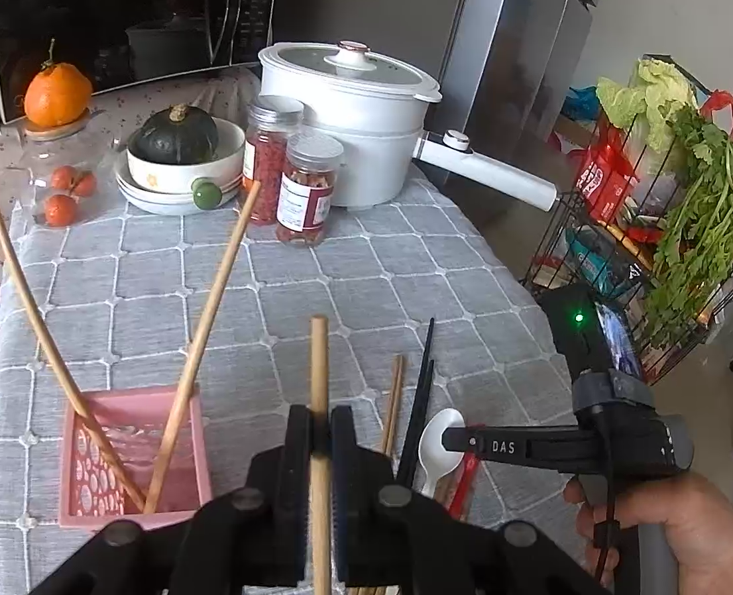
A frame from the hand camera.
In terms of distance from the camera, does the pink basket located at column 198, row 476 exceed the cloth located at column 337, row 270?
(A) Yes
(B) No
(B)
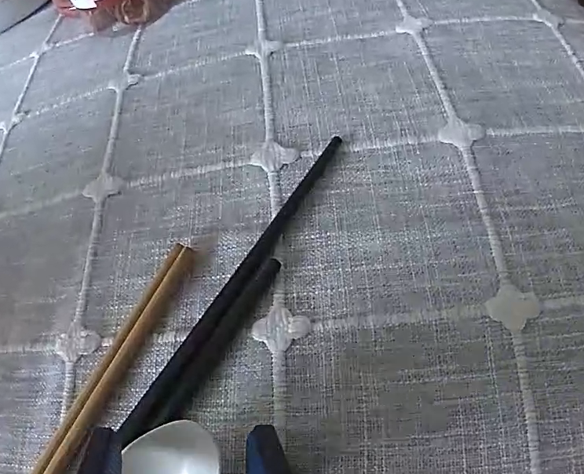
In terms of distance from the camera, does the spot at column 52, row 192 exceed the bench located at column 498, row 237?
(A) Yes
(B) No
(A)
